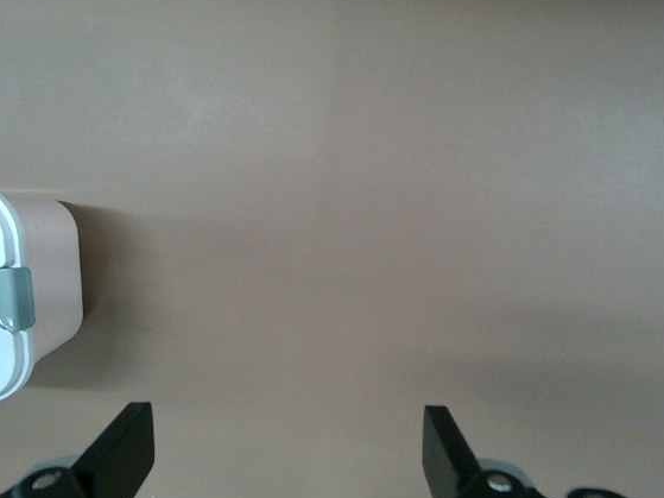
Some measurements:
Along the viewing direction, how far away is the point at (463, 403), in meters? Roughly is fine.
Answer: ~0.59 m
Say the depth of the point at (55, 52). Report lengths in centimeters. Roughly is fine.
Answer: ~57 cm
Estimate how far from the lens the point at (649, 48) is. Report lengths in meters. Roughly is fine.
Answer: ~0.52 m
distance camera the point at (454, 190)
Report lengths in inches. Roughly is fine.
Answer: ~22 in
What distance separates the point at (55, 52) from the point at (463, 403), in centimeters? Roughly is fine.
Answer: ~69 cm
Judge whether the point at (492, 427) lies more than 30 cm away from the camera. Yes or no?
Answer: yes
